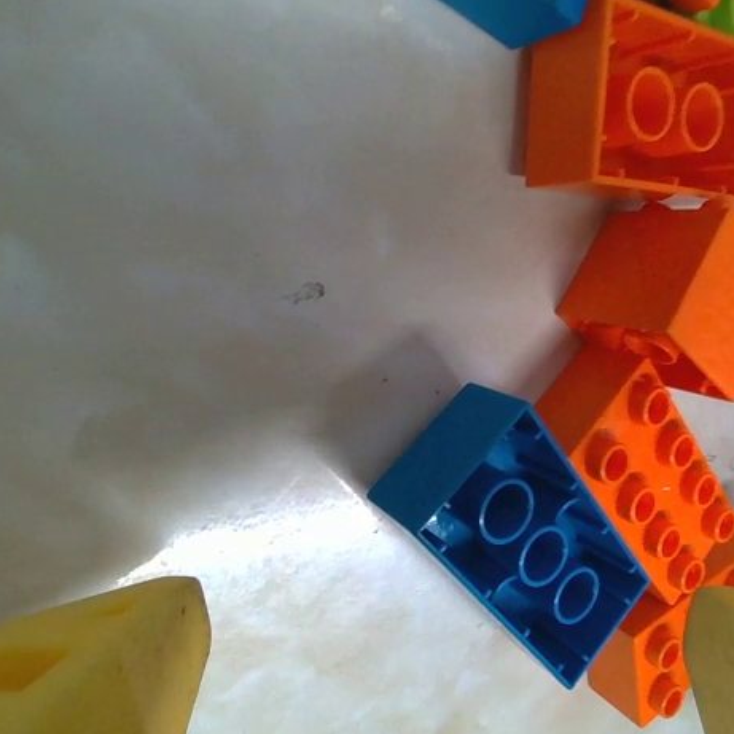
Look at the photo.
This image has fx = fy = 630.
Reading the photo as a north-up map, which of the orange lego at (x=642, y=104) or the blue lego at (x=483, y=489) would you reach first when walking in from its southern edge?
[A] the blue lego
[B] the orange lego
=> [A]
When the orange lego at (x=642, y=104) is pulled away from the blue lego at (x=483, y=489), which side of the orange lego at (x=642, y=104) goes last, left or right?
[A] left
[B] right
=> [A]
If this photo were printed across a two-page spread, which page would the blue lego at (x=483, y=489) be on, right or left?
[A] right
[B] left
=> [A]
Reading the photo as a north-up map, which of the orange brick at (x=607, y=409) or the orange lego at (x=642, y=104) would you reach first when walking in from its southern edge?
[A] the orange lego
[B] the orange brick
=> [B]
